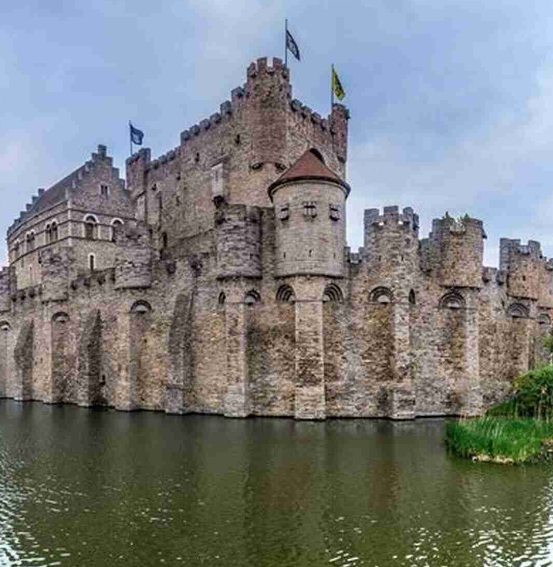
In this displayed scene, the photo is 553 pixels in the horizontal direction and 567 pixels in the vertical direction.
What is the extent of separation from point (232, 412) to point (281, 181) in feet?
32.6

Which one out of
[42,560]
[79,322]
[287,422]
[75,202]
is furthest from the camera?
[75,202]

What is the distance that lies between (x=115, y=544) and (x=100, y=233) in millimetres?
34821

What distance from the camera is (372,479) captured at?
1210 cm

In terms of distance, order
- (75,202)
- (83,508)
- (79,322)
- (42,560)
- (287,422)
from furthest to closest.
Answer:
1. (75,202)
2. (79,322)
3. (287,422)
4. (83,508)
5. (42,560)

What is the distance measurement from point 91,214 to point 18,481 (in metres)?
30.7

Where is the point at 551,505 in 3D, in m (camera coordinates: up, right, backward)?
(-4.27, 5.30, -10.65)

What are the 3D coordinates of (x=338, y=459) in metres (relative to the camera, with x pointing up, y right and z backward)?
(-4.58, 1.60, -14.15)

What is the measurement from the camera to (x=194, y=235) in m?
32.5

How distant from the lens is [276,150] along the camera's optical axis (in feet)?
95.7

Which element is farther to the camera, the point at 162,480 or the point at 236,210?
the point at 236,210

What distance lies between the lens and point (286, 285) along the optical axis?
23.2 meters

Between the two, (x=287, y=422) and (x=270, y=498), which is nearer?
(x=270, y=498)

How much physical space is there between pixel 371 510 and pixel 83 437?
37.8 ft

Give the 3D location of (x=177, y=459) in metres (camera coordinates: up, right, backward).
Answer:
(-4.65, -2.62, -14.22)

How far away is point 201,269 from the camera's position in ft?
82.3

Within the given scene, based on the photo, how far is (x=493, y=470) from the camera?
1338 cm

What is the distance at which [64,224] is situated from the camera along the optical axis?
39431 mm

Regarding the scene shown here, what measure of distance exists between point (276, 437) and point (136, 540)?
30.7ft

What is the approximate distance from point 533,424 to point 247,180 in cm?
1932

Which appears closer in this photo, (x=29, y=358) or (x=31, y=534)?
(x=31, y=534)

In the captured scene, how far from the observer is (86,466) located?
13426 millimetres

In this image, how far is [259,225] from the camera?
935 inches
